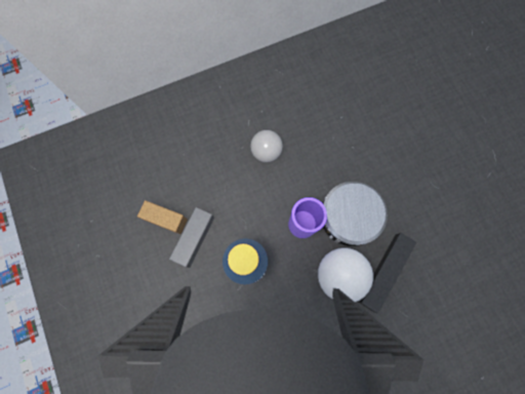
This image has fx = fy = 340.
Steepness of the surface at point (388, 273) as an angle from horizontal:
0°
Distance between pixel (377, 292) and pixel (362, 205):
4.5 inches
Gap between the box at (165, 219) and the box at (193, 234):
0.3 inches
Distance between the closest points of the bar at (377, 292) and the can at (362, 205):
0.9 inches
